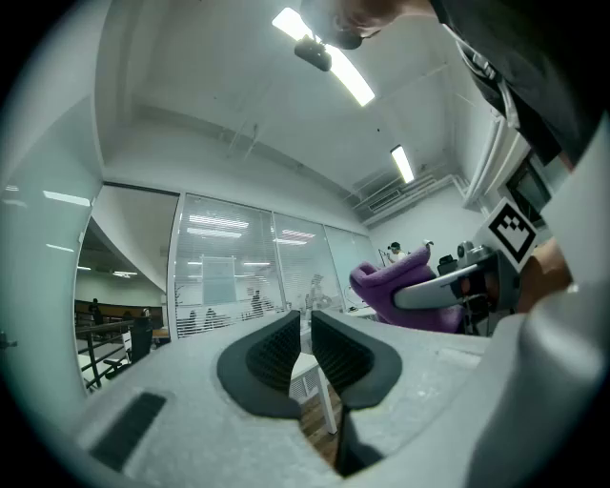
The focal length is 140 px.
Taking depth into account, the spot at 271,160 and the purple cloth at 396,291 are 279 cm apart.
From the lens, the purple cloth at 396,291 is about 15 cm away.
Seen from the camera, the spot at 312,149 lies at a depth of 225 cm.
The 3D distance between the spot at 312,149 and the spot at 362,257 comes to 261 cm.
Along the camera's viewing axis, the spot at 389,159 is 268 cm out.
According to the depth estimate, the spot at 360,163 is 272 cm from the camera.
